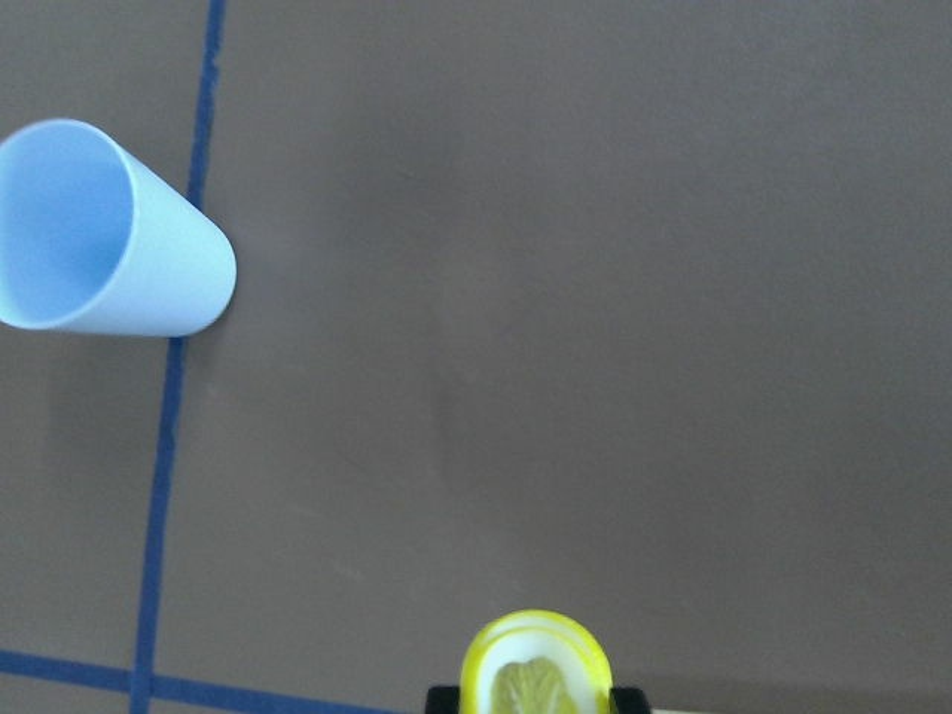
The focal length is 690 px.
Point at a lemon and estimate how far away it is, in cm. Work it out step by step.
Location: (533, 661)
Edge pixels: (464, 661), (607, 661)
Span in the image = 607 - 464 = 143 px
Actual span ≈ 3.3 cm
Distance = focal length * actual span / span in the image = 690 * 3.3 / 143 = 15.9 cm
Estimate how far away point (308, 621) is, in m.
0.293
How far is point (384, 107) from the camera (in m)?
0.317
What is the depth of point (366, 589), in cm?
29.0
